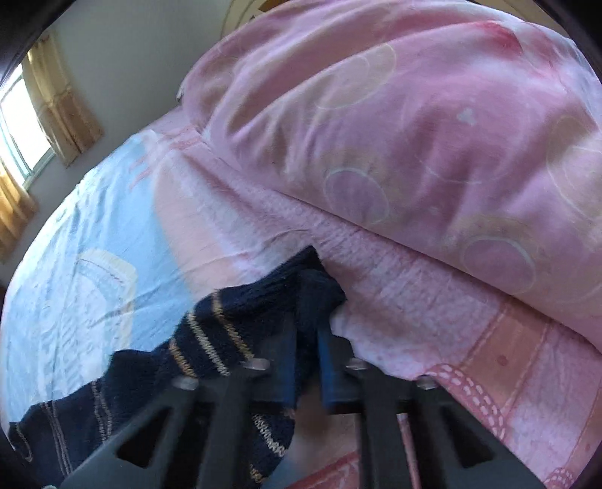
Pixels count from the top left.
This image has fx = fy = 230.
(1) How far off is the point at <428, 146> from whoever took this picture? I need it in centimetres. Just the number.
Solution: 7.9
(2) Length of the straight line joining the point at <155, 156> and the point at <428, 146>? I need it in centimetres. Just the number.
Solution: 43.2
(3) The point at <317, 439> — depth? I need it in centimetres. Just the number.
Solution: 8.9
(4) depth from camera for the point at <331, 254>
I need it in centimetres. Just the number.
Solution: 14.7
(5) does the point at <379, 333> sit further than 30 cm away from the lens
Solution: no
